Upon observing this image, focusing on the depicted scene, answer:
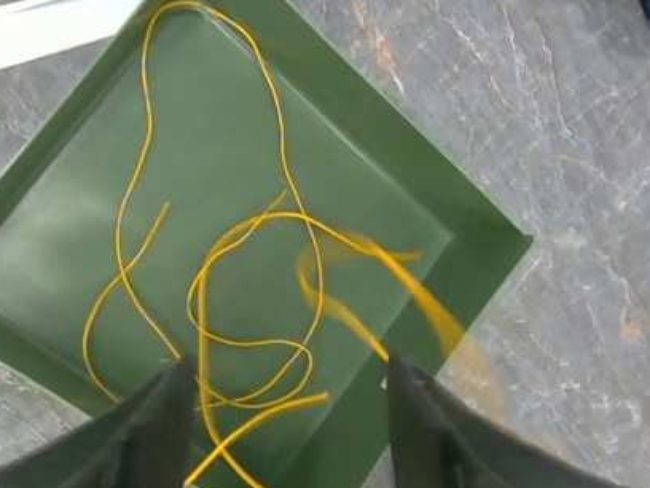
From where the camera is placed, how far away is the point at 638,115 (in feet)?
1.35

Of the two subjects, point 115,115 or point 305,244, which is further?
point 305,244

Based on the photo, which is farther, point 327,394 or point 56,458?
point 327,394

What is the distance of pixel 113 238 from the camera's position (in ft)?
0.95

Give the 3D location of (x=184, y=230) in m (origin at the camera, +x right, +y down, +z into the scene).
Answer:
(-0.068, -0.006, 0.301)

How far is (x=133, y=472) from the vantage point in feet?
0.28

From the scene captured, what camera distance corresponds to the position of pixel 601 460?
16.08 inches

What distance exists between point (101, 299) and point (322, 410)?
0.424 feet

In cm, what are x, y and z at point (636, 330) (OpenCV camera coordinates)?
(20.5, 5.8, 41.6)

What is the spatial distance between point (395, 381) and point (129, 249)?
19.6 centimetres

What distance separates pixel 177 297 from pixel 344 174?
10.8 centimetres

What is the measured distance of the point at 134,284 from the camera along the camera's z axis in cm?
29.2

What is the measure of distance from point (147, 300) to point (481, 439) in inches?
9.03

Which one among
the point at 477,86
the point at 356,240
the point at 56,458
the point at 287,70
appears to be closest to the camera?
the point at 56,458

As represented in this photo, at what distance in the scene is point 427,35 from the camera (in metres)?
0.35

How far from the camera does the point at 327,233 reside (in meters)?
0.33

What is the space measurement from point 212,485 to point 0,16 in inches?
9.35

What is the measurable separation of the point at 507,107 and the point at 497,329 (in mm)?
129

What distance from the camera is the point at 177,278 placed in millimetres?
300

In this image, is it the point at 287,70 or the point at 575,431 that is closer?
the point at 287,70

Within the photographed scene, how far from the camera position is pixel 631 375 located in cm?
41.6

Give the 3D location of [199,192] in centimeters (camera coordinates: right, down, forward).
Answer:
(-6.1, -2.5, 30.3)

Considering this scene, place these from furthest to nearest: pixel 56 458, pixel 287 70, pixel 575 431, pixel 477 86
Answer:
pixel 575 431
pixel 477 86
pixel 287 70
pixel 56 458
